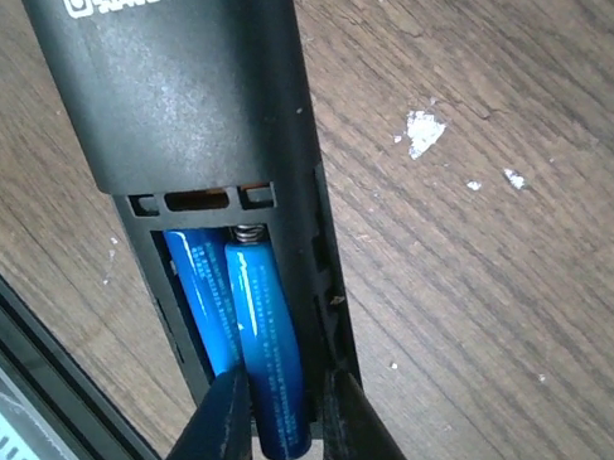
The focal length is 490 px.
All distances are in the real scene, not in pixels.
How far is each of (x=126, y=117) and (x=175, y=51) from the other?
13 mm

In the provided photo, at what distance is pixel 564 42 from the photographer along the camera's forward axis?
0.190m

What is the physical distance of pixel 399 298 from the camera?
0.779ft

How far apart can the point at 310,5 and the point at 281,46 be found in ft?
0.560

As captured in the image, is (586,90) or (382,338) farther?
(382,338)

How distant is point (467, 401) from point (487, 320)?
0.043 m

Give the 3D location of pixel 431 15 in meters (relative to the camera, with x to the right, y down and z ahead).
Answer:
(0.052, -0.089, 0.203)

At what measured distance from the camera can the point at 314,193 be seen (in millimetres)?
77

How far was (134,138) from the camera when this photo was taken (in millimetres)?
72

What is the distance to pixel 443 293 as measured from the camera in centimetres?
23.0

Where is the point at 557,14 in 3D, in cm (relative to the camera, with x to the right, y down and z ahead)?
(9.7, -8.4, 18.9)

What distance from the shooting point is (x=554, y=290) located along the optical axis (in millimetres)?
214

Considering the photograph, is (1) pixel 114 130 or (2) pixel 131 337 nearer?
(1) pixel 114 130

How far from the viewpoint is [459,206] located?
0.218m

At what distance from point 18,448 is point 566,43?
42.6cm

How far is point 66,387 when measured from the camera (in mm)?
328

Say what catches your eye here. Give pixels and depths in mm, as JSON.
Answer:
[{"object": "remote", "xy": [183, 59], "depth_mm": 64}]

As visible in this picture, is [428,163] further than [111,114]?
Yes
